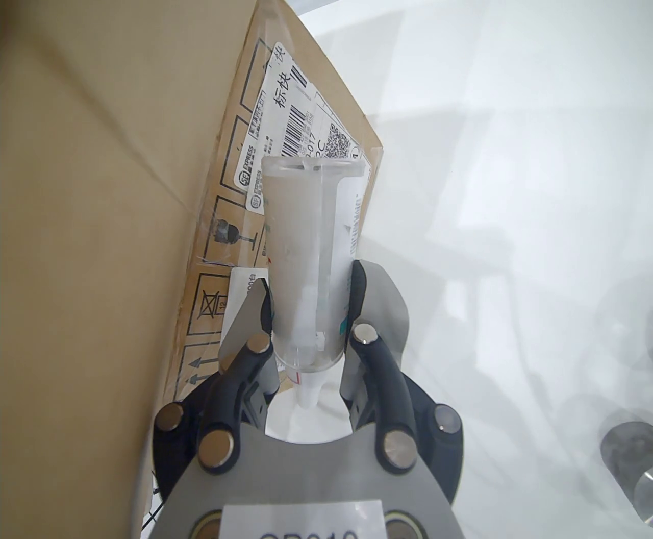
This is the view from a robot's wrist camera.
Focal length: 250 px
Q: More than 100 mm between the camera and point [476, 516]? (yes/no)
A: Yes
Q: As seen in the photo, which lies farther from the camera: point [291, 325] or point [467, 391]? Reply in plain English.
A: Point [467, 391] is the more distant one.
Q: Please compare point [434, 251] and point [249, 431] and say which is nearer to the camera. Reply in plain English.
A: Point [249, 431] is in front.
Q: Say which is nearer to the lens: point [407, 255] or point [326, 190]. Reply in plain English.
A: Point [326, 190] is in front.
